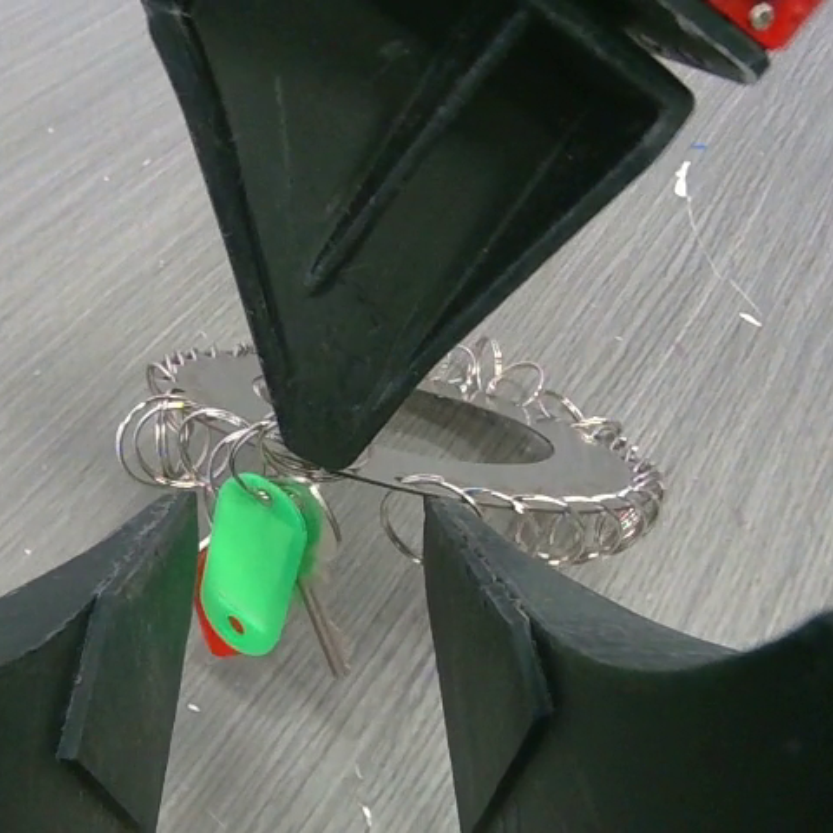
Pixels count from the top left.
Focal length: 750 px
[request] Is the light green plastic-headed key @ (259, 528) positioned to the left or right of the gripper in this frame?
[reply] left
